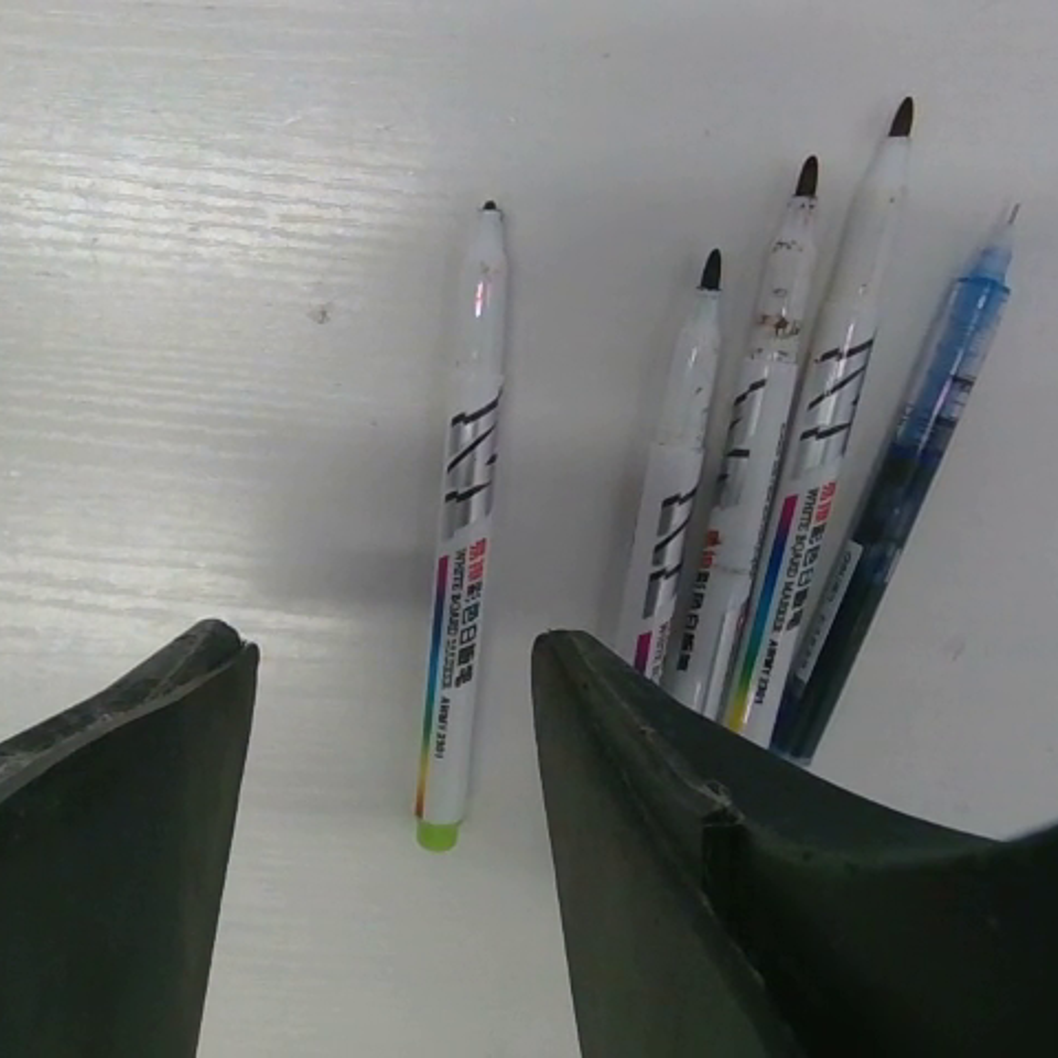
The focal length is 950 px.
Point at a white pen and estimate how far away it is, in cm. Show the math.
Pixel: (455, 666)
Opposite edges: (439, 850), (491, 202)
Span in the image = √((491 - 439)² + (850 - 202)²) = 650 px
Physical span ≈ 13.3 cm
Distance = focal length × physical span / span in the image = 950 × 13.3 / 650 = 19.4 cm
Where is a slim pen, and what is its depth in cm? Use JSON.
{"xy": [953, 353], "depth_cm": 17.6}
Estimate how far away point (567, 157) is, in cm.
17.3
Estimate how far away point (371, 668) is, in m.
0.200
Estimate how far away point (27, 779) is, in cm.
8.2
